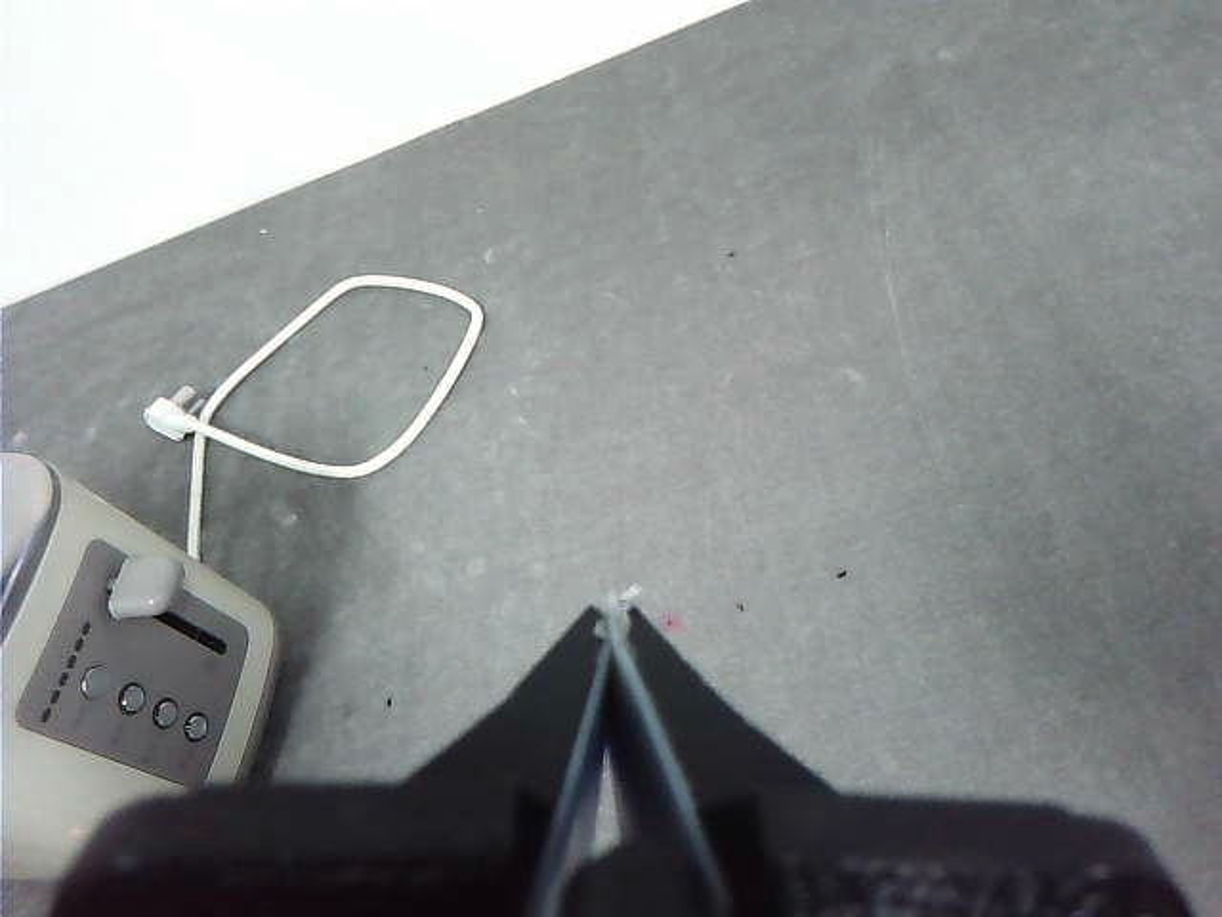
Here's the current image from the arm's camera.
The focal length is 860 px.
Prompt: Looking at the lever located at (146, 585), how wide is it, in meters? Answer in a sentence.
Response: The span of the lever located at (146, 585) from edge to edge is 0.030 m.

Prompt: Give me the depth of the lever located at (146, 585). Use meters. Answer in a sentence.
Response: The estimated depth of the lever located at (146, 585) from the camera is 0.369 m.

